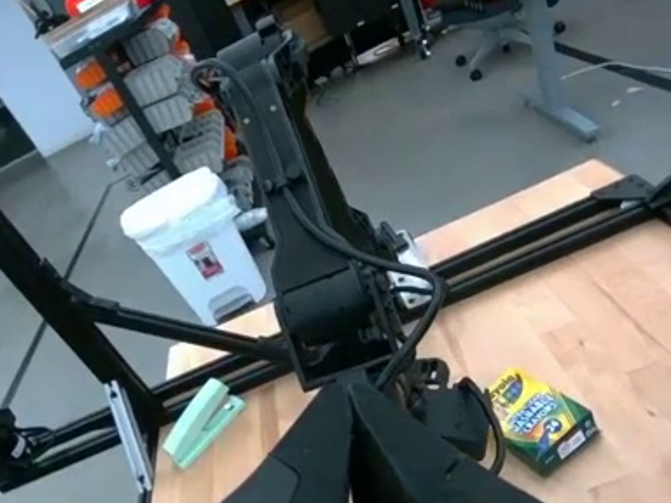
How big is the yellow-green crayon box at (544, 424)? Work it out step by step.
Real size ≈ 10.2 cm
Opposite edges: (498, 378), (573, 453)
Size in the image = sqrt((573 - 498)^2 + (453 - 378)^2) = 106 px
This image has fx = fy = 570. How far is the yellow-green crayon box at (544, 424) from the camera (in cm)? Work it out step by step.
Distance from the camera = focal length * real size / size in the image = 570 * 10.2 / 106 = 54.8 cm
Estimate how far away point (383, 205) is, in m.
2.771
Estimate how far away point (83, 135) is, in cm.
573.3
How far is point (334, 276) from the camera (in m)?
0.398
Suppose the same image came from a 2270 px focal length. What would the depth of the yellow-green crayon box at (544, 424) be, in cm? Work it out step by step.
Distance from the camera = focal length * real size / size in the image = 2270 * 10.2 / 106 = 218.4 cm
